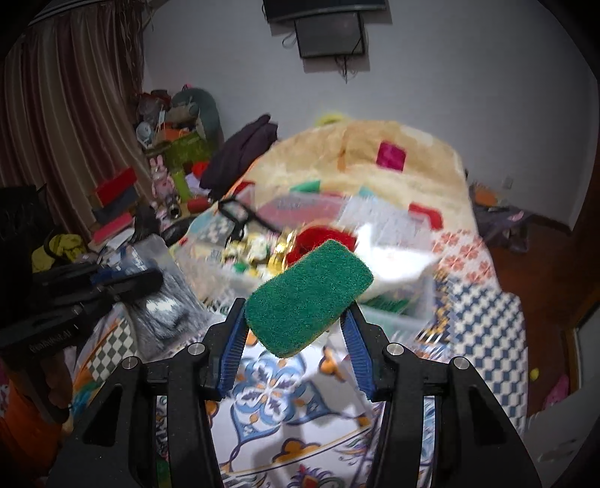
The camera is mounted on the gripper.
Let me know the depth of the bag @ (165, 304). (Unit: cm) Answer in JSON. {"estimate_cm": 14.4}
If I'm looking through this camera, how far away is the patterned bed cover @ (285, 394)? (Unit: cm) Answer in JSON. {"estimate_cm": 18.4}
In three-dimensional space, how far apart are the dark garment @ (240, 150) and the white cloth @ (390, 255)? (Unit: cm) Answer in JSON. {"estimate_cm": 78.6}
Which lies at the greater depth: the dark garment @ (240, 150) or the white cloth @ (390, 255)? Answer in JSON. {"estimate": "dark garment"}
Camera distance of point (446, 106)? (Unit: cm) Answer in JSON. {"estimate_cm": 96.0}
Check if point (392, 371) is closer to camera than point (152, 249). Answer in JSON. {"estimate": true}
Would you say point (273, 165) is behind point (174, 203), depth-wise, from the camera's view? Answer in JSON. {"estimate": false}
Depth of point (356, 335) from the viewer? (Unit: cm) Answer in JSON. {"estimate_cm": 8.9}
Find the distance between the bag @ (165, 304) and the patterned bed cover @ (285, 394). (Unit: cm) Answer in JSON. {"estimate_cm": 13.3}
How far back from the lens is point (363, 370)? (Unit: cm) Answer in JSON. {"estimate_cm": 7.4}
